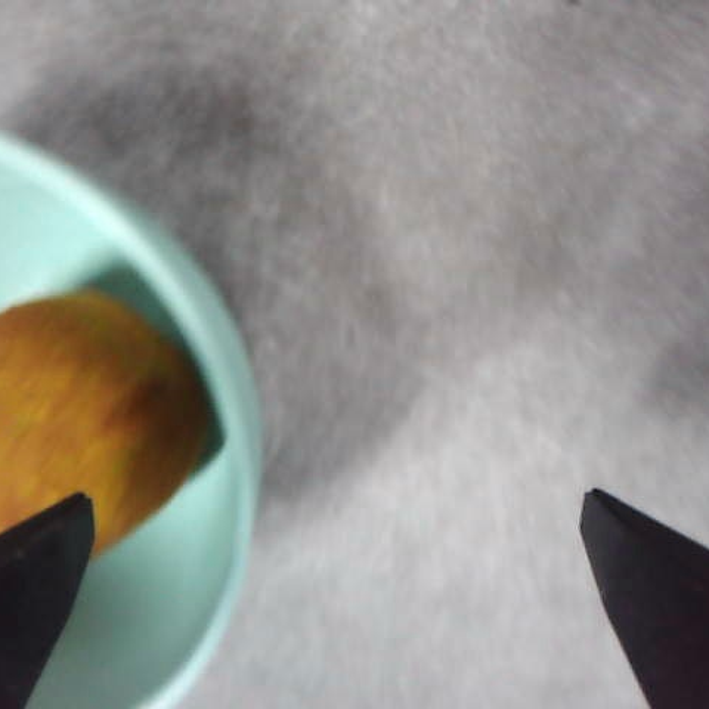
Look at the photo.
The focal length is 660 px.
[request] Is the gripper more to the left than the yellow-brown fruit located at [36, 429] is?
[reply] no
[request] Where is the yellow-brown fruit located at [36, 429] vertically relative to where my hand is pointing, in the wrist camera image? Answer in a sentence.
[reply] It's 0.6 in up.
